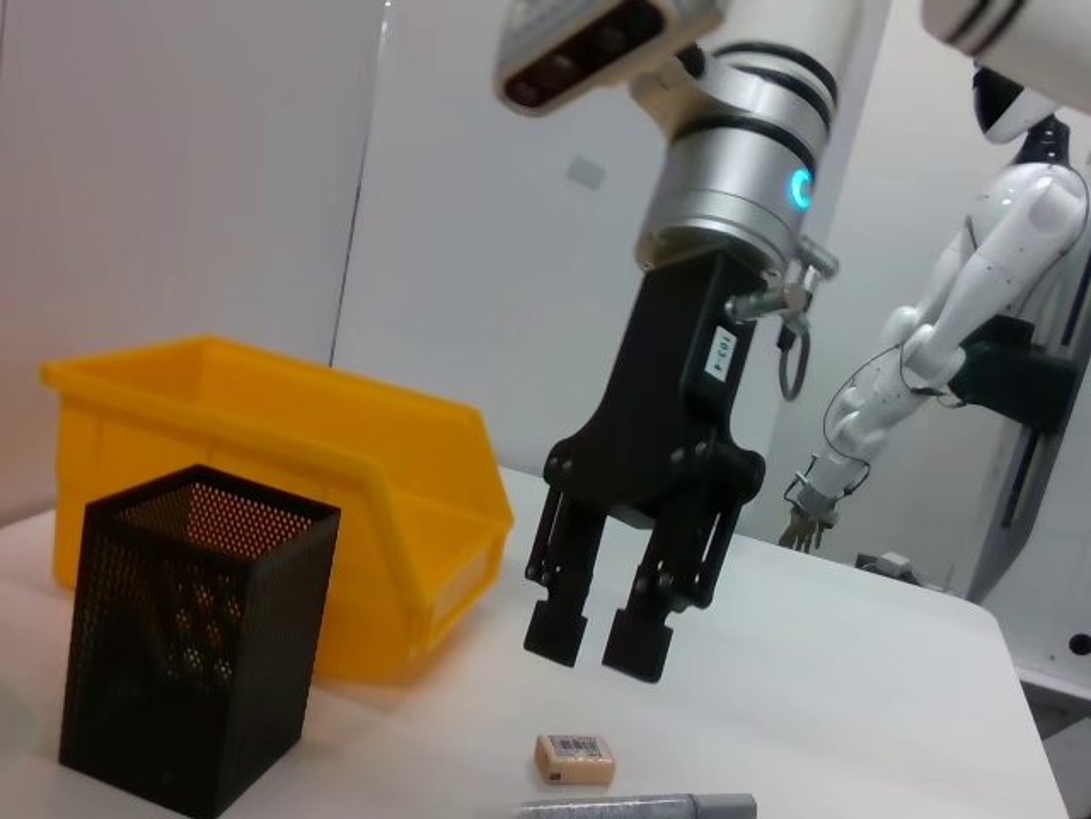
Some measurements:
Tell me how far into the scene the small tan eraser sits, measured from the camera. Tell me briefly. Its depth is about 46.7 cm.
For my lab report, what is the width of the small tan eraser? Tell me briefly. Somewhere near 2.1 cm.
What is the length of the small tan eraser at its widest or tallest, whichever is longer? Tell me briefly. I'd say 3.6 cm.
